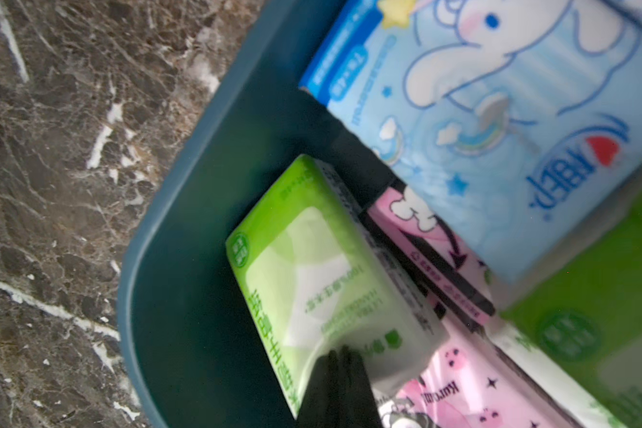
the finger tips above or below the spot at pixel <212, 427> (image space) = above
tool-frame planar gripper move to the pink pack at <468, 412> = 0.042 m to the right, 0.020 m down
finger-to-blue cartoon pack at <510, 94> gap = 0.082 m
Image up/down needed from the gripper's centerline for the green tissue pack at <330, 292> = up
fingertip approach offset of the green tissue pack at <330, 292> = 0.011 m
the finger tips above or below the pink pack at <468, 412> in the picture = above
